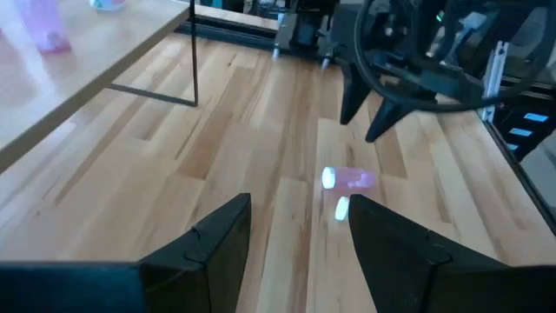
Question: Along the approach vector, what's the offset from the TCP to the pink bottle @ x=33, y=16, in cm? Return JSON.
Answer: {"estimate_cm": 12.8}

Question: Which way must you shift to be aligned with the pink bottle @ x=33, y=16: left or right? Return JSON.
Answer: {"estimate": "left"}

